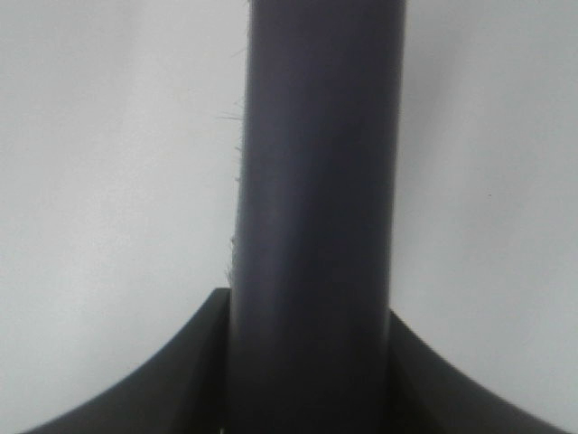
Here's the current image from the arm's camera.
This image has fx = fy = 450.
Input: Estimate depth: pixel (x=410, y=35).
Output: About 26.7 centimeters
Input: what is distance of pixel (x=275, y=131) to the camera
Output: About 8.1 centimeters
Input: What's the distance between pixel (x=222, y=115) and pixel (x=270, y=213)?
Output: About 19.9 centimeters
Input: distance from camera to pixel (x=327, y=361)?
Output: About 8.0 centimeters
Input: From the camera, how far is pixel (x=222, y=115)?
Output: About 27.0 centimeters
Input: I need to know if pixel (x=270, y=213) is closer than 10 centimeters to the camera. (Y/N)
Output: Y
